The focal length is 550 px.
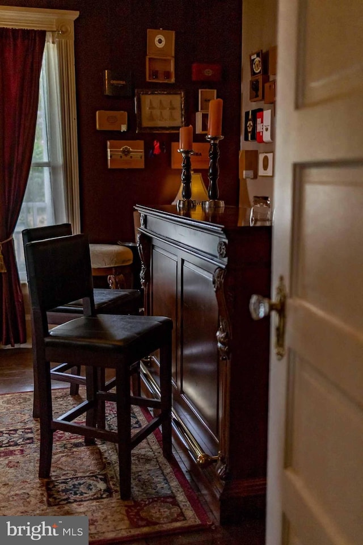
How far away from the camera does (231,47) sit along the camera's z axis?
4.61 meters

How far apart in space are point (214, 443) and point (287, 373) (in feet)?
3.48

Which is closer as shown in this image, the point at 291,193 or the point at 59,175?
the point at 291,193

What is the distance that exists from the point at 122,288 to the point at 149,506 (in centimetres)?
213

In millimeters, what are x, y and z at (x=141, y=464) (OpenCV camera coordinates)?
(-173, 829, 2379)

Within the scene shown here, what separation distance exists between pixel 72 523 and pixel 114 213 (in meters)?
2.96

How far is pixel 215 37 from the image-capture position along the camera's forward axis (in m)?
4.56

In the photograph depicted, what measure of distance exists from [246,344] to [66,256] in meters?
0.82

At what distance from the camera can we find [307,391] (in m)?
1.05

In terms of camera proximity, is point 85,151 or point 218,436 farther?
point 85,151

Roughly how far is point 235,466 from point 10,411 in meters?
1.52

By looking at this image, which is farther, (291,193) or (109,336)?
(109,336)

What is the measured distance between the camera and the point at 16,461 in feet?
7.91

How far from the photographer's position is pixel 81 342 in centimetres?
205

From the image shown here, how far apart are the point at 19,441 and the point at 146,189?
8.31 feet

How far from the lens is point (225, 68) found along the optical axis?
463 centimetres

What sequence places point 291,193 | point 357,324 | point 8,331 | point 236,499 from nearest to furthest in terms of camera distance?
1. point 357,324
2. point 291,193
3. point 236,499
4. point 8,331

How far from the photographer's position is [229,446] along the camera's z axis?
1932 millimetres

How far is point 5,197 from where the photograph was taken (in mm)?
4176

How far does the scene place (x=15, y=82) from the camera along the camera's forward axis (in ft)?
13.4

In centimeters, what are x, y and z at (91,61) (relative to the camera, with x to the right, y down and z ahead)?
(-70, -165, 430)

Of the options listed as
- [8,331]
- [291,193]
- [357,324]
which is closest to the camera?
[357,324]

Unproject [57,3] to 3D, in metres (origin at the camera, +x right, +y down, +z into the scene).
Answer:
(-0.94, -2.02, 4.14)
